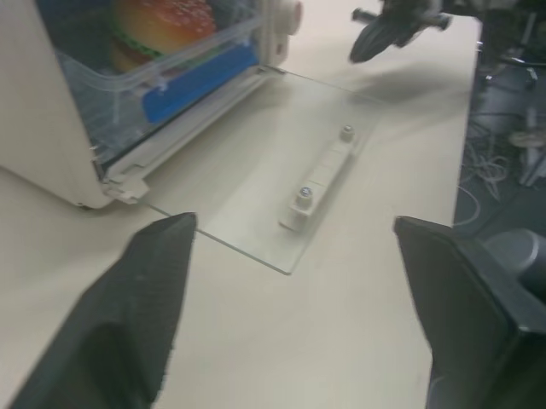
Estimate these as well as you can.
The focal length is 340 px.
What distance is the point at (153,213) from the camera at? Roughly 26.3 centimetres.
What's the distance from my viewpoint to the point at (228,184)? I'd say 30.1 centimetres.
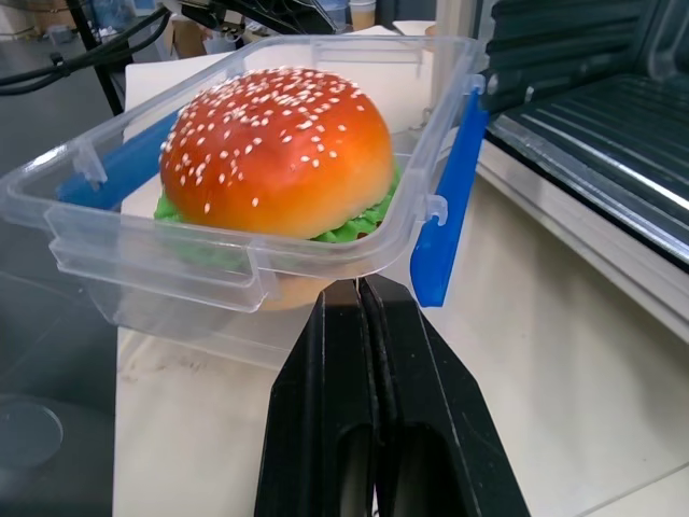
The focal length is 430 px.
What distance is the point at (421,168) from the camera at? Roughly 14.7 centimetres.
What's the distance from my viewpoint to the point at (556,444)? I'd say 18.3 centimetres.
